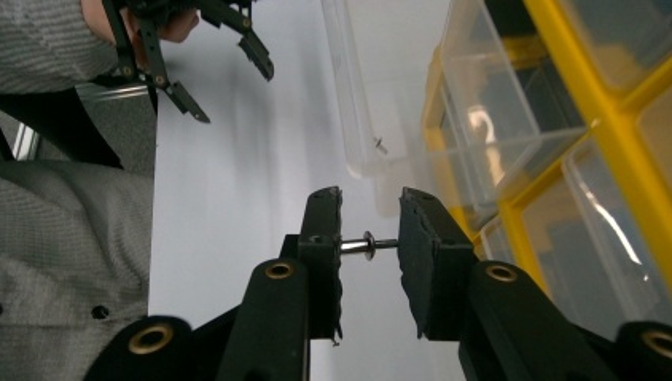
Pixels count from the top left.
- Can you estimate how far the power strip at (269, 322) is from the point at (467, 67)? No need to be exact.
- not in the image
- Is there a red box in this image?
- no
